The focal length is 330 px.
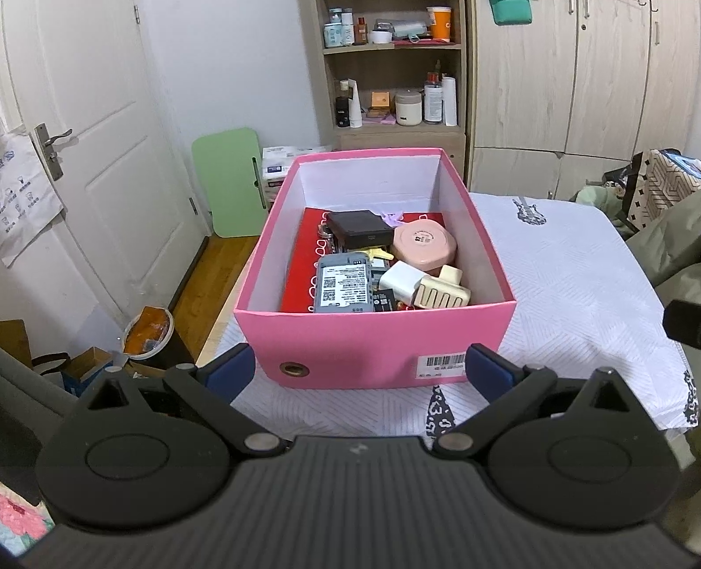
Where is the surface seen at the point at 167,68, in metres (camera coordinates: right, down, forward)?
(-0.881, -1.017, 1.145)

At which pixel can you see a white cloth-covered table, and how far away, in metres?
(571, 279), 0.364 metres

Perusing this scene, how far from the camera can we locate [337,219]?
1.329 ft

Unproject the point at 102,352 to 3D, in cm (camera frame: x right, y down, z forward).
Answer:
(-81.0, 23.3, 84.4)

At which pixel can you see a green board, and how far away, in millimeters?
[228, 182], 1541 millimeters

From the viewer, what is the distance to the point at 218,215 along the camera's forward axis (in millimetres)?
1673

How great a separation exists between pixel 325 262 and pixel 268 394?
0.16 m

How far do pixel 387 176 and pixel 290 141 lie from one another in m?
1.18

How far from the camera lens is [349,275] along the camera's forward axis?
36.0 cm

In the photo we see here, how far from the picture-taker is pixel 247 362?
4.94 inches

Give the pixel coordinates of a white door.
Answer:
(76, 173)

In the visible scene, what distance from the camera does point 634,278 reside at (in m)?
0.35

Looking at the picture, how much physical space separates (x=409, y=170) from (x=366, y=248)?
14.3 centimetres

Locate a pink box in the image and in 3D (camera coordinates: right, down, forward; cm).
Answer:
(372,346), at (1.6, 4.5, 24.1)

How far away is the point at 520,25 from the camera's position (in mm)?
690

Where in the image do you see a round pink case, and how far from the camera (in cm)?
[424,242], 38.7 cm

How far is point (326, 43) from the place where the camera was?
88.8 cm

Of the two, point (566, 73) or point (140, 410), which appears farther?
point (566, 73)

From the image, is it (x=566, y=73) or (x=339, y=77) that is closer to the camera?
(x=566, y=73)

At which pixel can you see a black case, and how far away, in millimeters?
[361, 227], 382 millimeters

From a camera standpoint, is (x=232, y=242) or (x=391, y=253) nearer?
(x=391, y=253)

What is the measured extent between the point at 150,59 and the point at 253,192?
34.95 inches

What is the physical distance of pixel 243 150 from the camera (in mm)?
1435
